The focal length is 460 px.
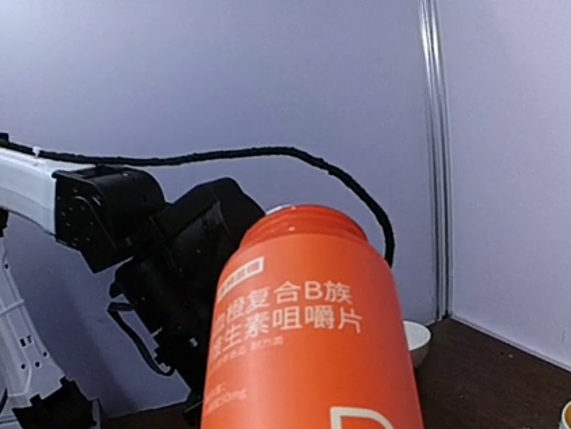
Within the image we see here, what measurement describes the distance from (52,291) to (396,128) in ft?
2.24

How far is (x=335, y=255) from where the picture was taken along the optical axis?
110mm

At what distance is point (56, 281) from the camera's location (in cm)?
65.5

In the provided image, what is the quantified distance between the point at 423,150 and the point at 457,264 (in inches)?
9.79

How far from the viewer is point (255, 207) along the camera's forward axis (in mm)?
346

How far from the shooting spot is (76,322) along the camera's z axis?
67.6cm

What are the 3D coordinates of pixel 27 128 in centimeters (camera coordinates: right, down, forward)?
(-38.4, -13.0, 60.7)

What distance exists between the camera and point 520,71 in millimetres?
692

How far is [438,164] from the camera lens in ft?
2.98

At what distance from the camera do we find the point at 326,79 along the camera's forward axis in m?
0.79

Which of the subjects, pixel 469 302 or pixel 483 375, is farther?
pixel 469 302

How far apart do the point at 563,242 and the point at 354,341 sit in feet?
2.35

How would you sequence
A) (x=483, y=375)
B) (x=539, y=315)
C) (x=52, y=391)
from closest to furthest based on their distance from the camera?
1. (x=52, y=391)
2. (x=483, y=375)
3. (x=539, y=315)

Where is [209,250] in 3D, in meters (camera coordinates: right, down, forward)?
(-0.050, 0.023, 0.301)

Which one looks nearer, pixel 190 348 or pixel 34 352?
pixel 190 348

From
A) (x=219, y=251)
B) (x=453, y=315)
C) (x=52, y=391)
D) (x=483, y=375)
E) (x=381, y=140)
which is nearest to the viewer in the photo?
(x=219, y=251)

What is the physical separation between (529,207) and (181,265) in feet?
2.11

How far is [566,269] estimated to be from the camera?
2.159ft

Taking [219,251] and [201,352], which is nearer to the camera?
[219,251]

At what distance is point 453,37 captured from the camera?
82.6cm

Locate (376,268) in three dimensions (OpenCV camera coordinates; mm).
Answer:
(23, 14, 117)

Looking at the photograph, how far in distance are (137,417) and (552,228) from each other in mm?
743

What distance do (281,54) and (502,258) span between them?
545 mm
